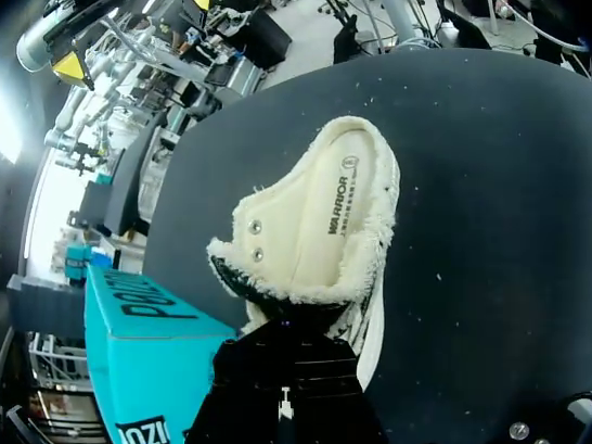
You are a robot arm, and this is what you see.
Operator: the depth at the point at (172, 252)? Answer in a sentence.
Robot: It's 40 cm away.
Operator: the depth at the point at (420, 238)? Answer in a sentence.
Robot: It's 17 cm away.
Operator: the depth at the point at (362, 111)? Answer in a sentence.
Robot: It's 24 cm away.
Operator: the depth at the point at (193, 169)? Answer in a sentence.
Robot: It's 44 cm away.
